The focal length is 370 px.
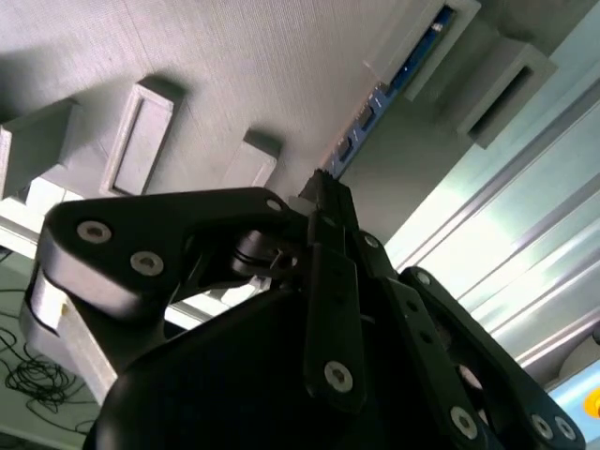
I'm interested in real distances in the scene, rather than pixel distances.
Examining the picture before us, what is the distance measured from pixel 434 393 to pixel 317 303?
1.10 inches

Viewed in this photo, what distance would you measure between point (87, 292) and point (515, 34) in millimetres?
168

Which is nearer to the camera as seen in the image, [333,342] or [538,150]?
[333,342]

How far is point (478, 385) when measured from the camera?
91 mm

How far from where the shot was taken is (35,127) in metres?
0.141

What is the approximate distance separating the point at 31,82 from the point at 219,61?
83mm

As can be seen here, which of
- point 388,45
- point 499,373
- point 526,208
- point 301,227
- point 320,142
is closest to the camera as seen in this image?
point 499,373

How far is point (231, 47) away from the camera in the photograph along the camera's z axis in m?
0.146

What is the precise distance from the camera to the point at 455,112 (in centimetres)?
15.2

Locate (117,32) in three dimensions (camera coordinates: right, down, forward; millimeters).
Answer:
(-71, -75, 144)

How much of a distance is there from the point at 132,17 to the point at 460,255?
19.4cm

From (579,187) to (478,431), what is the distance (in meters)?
0.169

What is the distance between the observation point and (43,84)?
6.18 inches

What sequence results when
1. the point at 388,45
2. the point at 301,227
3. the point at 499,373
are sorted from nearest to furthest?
the point at 499,373 → the point at 301,227 → the point at 388,45

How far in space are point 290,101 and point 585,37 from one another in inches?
4.74

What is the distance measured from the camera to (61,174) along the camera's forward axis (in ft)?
0.591

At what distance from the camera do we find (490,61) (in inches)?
5.67

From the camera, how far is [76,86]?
15.6 centimetres

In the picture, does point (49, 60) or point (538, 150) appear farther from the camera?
point (538, 150)

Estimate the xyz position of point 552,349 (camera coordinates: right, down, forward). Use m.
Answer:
(0.169, 0.084, 0.244)

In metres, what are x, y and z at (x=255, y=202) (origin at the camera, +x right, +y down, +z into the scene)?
(-0.013, -0.006, 0.109)

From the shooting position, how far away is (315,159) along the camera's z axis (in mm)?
171

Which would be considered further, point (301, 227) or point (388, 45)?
point (388, 45)
